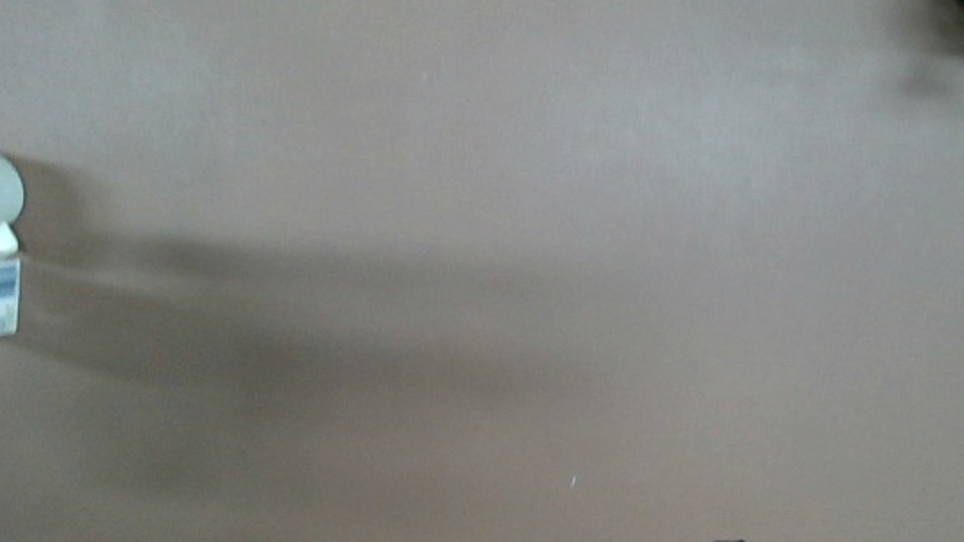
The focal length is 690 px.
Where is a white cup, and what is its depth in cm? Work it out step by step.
Location: (4, 192)
Opposite edges: (3, 156), (3, 253)
Size in pixels = 253 - 156 = 97 px
Actual size ≈ 9.0 cm
Distance = focal length × actual size / size in pixels = 690 × 9.0 / 97 = 64.0 cm
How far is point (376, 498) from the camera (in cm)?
68.1
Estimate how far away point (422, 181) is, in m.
0.62
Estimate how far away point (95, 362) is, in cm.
66.8
